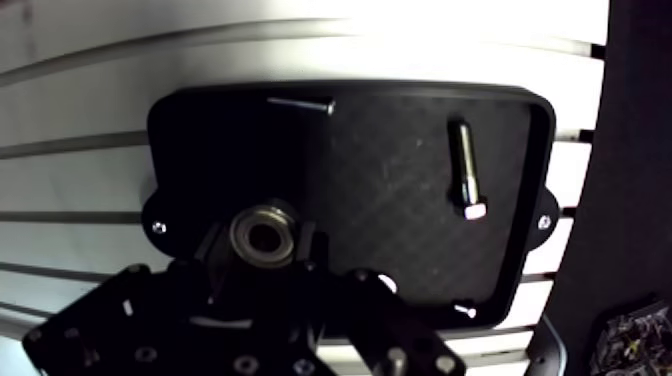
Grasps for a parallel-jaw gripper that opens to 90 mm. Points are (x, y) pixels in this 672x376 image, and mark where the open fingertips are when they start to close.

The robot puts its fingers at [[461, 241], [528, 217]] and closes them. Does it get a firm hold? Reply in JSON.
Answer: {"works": false, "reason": "misses"}

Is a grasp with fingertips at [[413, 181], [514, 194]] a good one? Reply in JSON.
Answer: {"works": true}

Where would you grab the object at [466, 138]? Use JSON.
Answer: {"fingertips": [[435, 168], [493, 164]]}

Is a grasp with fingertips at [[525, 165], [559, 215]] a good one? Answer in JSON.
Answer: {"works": false, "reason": "too_narrow"}

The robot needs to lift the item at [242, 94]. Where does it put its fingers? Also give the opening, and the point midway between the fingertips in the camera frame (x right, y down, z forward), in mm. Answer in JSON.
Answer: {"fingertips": [[388, 111], [400, 63]], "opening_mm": 24, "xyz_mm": [29, -52, 172]}

